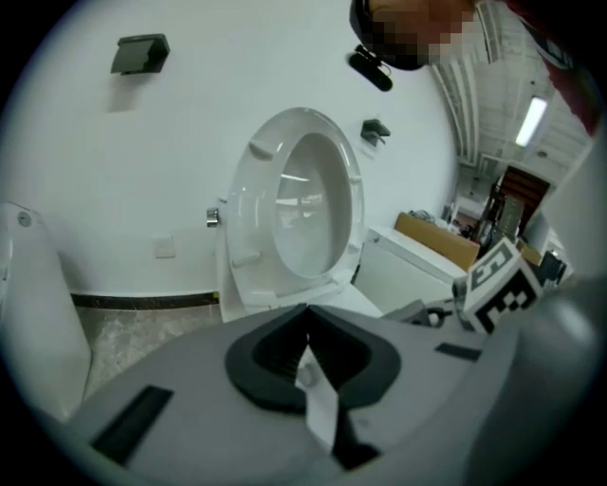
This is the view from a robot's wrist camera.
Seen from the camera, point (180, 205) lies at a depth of 419 mm.
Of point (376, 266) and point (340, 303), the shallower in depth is point (340, 303).
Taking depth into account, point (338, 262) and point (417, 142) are 1608 mm apart.
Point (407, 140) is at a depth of 931 mm.
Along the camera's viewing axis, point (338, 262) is 357 mm out.
